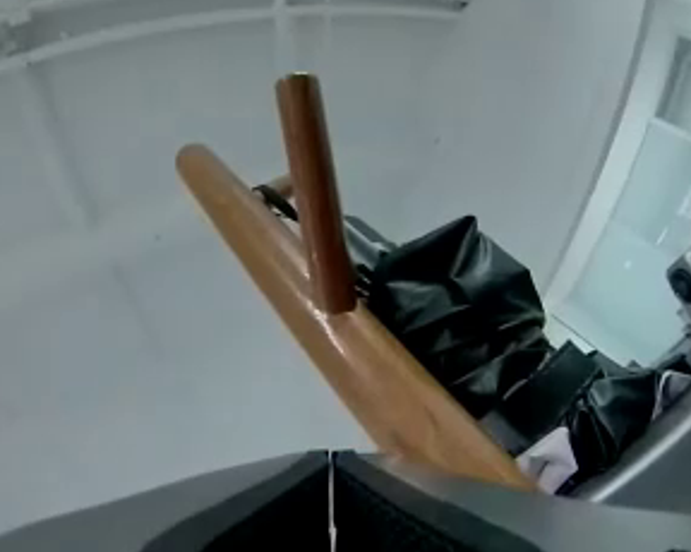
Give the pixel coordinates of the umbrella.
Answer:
[464, 320]

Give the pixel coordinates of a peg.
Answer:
(315, 222)

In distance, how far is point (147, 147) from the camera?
182.9cm

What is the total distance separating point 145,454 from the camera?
3200mm

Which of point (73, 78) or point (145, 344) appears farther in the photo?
point (145, 344)

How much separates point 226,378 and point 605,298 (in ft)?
15.764

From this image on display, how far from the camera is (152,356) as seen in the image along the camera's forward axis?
8.741 feet

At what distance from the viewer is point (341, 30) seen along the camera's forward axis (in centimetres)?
205.5

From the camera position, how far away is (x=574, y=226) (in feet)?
8.238

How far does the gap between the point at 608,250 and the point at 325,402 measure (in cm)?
411.4

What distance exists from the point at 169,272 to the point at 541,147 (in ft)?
9.216

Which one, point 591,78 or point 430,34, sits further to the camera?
point 430,34

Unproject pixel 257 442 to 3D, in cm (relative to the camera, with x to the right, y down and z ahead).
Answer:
(-105.4, 204.7, 413.3)

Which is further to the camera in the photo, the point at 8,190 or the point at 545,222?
the point at 545,222

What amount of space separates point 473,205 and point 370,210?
0.914m

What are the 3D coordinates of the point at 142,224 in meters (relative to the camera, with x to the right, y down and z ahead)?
(-1.260, -0.322, 2.058)

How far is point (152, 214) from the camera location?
2070mm

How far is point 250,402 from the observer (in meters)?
3.724

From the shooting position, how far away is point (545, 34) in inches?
78.71
